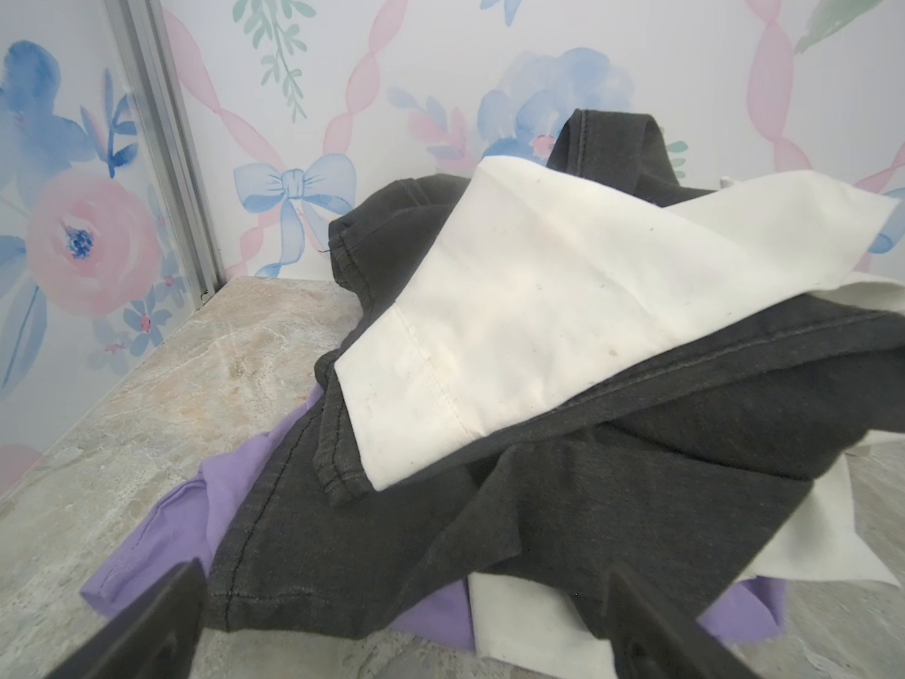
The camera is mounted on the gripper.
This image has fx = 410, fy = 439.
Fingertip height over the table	0.11 metres
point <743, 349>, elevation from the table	0.12 metres
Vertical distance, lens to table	0.21 metres
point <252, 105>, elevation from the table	0.17 metres
